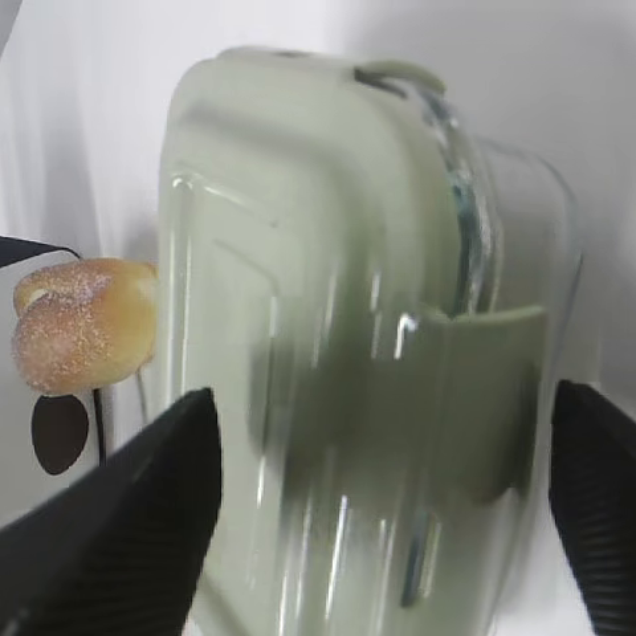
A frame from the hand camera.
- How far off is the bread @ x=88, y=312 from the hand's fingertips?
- About 22.5 centimeters
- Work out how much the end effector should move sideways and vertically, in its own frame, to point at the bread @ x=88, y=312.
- 13.2 centimeters to the left, then 5.8 centimeters down
